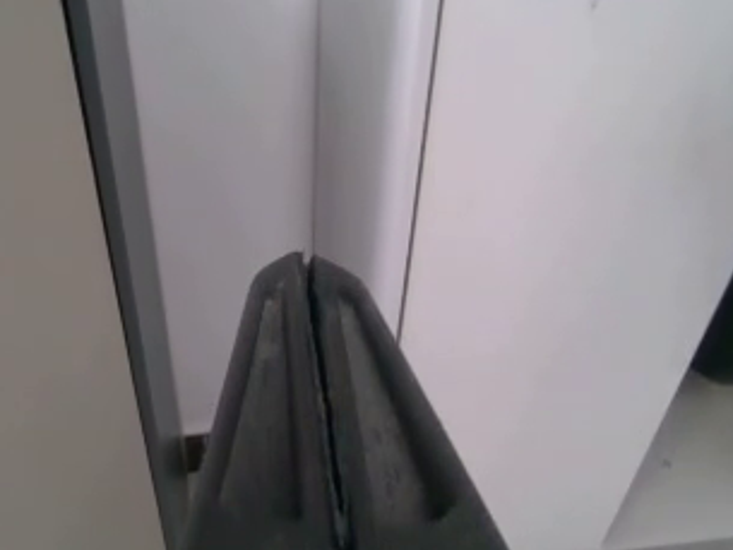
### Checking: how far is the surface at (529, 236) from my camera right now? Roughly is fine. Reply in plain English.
Looks like 59 centimetres.

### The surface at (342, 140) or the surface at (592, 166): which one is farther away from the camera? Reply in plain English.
The surface at (342, 140) is deeper.

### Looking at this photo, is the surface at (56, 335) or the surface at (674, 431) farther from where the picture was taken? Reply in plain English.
The surface at (674, 431), by depth.

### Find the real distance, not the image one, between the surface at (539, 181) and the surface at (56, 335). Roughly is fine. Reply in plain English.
36 centimetres or so.

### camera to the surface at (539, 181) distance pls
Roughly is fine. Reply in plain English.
About 56 centimetres from the camera.

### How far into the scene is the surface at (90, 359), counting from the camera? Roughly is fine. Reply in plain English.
Estimated at 57 centimetres.

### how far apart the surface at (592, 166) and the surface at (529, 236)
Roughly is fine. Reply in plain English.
Roughly 6 centimetres in a straight line.

